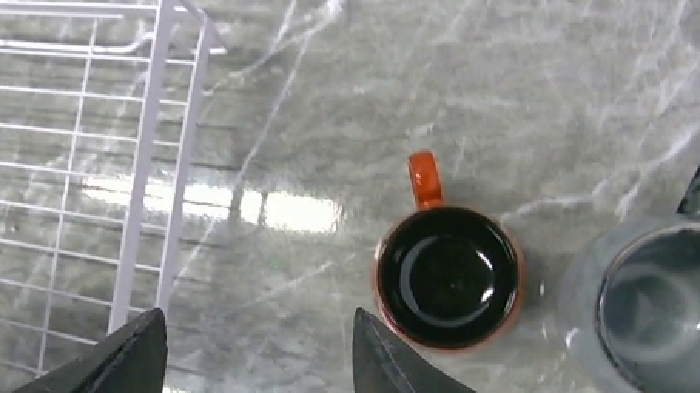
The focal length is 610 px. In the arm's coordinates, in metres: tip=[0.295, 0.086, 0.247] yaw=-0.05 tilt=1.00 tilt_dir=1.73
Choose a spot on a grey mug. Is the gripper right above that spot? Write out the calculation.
Grey mug: pixel (674, 316)
Where the gripper would land: (388, 314)
Offset right in the image: about 0.156 m
Offset up in the image: about -0.001 m
Image right, in the arm's axes = (cos(yaw), sin(yaw)) = (cos(-0.05), sin(-0.05)) = (0.999, -0.050)
Image up, in the arm's axes = (-sin(yaw), cos(yaw)) = (0.050, 0.999)
Move = offset right * image right + offset up * image up = 0.156 * (0.999, -0.050) + (-0.001) * (0.050, 0.999) = (0.156, -0.009) m
New position = tip + move = (0.295, 0.086) + (0.156, -0.009) = (0.451, 0.077) m
Length of the move = sqrt(0.156^2 + (-0.009)^2) = 0.156 m
Lined up (within 0.02 m)? 0.156 >= 0.02, so no
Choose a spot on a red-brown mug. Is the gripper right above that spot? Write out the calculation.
Red-brown mug: pixel (446, 276)
Where the gripper would land: (388, 314)
Offset right in the image: about 0.036 m
Offset up in the image: about 0.022 m
Image right, in the arm's axes = (cos(yaw), sin(yaw)) = (cos(-0.05), sin(-0.05)) = (0.999, -0.050)
Image up, in the arm's axes = (-sin(yaw), cos(yaw)) = (0.050, 0.999)
Move = offset right * image right + offset up * image up = 0.036 * (0.999, -0.050) + 0.022 * (0.050, 0.999) = (0.037, 0.020) m
New position = tip + move = (0.295, 0.086) + (0.037, 0.020) = (0.332, 0.106) m
Length of the move = sqrt(0.037^2 + 0.020^2) = 0.042 m
Lined up (within 0.02 m)? 0.042 >= 0.02, so no
